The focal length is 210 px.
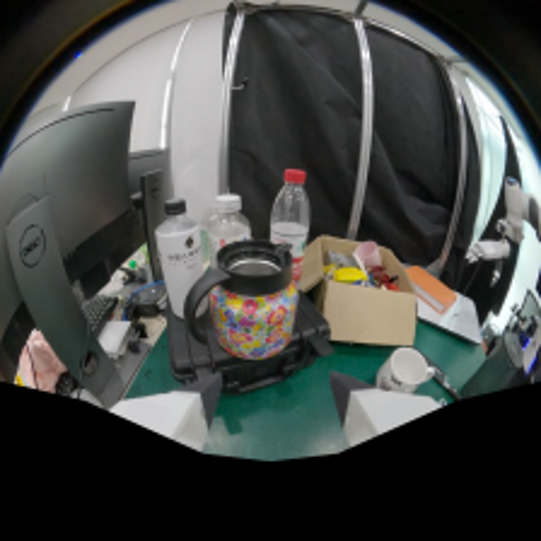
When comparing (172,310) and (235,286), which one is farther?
(172,310)

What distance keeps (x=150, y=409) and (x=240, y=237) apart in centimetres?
26.7

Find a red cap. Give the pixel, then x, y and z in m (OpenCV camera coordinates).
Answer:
(295, 175), at (0.037, -0.142, 0.286)

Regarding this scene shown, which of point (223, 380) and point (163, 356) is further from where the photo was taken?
point (163, 356)

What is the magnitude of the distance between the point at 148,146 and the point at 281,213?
4.553ft

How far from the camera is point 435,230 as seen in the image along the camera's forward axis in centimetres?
67.5

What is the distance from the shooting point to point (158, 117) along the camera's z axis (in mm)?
982

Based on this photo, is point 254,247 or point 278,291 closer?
point 278,291

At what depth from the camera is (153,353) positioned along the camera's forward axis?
1.263 feet

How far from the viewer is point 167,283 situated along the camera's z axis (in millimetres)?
293

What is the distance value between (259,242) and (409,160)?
75.5 centimetres

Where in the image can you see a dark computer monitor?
[66,230]

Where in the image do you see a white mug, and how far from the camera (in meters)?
[406, 370], 0.332 meters

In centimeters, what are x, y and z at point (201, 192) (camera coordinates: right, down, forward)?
(-45.3, -52.6, 126.8)

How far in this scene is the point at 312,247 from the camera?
0.657 meters

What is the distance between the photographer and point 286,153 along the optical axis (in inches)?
26.88

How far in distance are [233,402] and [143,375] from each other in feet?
0.634

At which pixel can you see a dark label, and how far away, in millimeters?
(182, 257), 266 millimeters

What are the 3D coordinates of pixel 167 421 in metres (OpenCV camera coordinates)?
(-0.047, 0.068, 0.069)

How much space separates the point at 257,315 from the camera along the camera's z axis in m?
0.227

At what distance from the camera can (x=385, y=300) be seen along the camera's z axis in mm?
427
